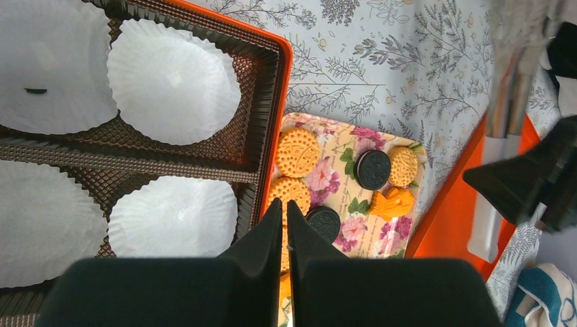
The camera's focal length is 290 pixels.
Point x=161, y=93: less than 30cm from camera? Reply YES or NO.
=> YES
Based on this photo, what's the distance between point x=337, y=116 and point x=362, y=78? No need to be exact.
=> Approximately 5cm
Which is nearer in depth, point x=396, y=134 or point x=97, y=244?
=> Point x=97, y=244
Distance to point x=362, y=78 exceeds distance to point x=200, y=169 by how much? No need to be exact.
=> Approximately 11cm
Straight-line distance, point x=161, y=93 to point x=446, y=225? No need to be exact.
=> Approximately 42cm
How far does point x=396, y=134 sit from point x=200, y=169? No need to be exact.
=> Approximately 25cm
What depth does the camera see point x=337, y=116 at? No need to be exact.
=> Approximately 31cm
